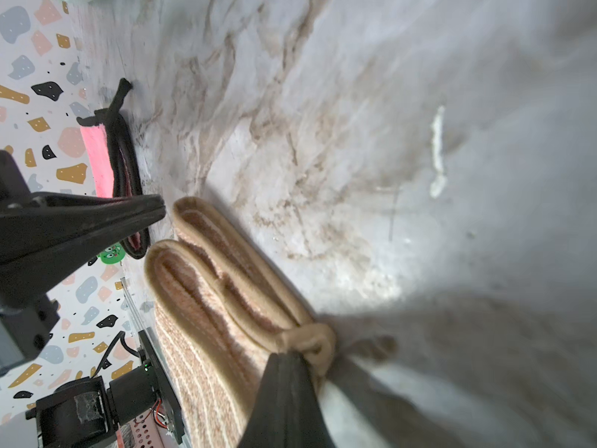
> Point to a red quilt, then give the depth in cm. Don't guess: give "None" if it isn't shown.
None
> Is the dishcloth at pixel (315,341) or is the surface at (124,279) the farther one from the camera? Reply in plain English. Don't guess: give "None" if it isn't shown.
The surface at (124,279) is more distant.
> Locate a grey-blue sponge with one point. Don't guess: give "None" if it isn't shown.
None
